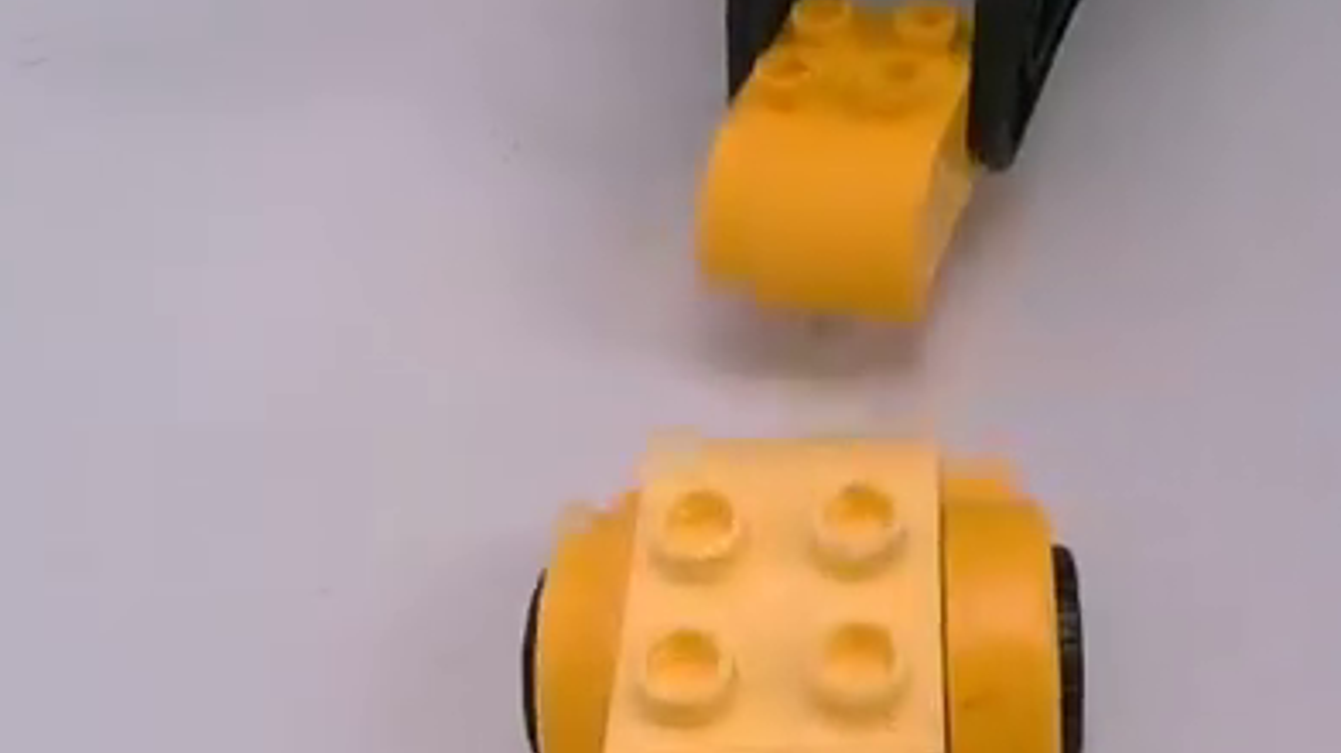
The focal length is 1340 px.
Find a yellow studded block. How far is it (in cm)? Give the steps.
Position in the image: (836, 179)
Opposite edges: (719, 139), (970, 169)
Size in pixels = √((970 - 719)² + (169 - 139)²) = 253 px
Physical size ≈ 3.6 cm
Distance from the camera = focal length · physical size / size in pixels = 1340 · 3.6 / 253 = 19.1 cm
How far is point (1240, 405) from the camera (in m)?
0.191
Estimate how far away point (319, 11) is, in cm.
27.4
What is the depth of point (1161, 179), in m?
0.222
